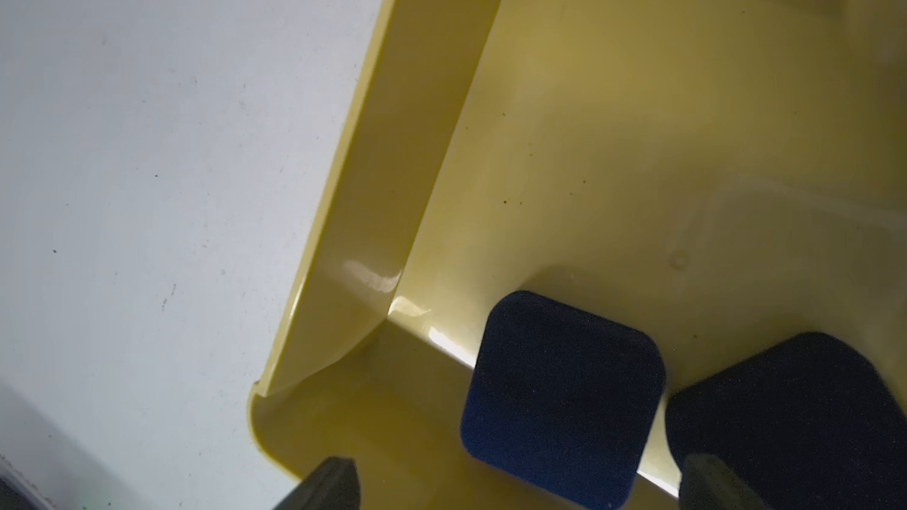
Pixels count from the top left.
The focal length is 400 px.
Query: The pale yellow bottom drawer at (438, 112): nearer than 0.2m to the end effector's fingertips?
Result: yes
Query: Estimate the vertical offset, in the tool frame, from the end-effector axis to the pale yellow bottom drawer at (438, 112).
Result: up by 0.062m
